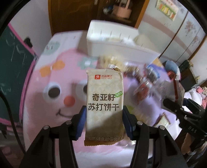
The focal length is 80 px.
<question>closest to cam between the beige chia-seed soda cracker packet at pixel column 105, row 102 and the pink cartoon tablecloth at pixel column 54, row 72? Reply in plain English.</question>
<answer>The beige chia-seed soda cracker packet, by the look of it.</answer>
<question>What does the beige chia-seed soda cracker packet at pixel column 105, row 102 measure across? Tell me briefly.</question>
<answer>Something like 5.2 centimeters.</answer>
